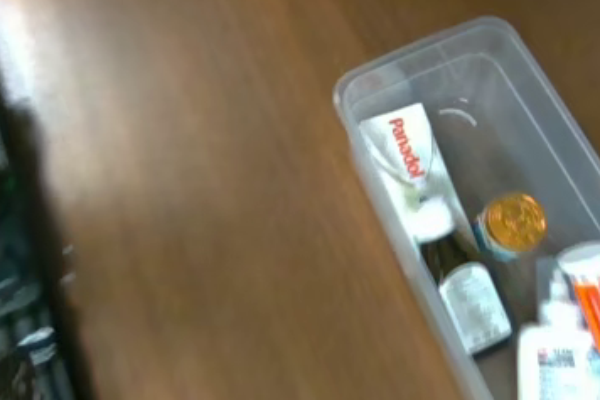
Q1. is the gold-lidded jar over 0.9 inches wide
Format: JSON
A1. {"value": true}

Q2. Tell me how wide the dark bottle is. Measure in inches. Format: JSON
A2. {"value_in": 1.3}

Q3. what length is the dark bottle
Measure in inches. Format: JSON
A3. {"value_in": 4.2}

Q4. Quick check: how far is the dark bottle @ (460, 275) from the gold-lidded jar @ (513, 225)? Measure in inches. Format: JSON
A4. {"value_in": 2.1}

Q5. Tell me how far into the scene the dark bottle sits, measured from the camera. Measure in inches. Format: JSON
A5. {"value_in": 14.4}

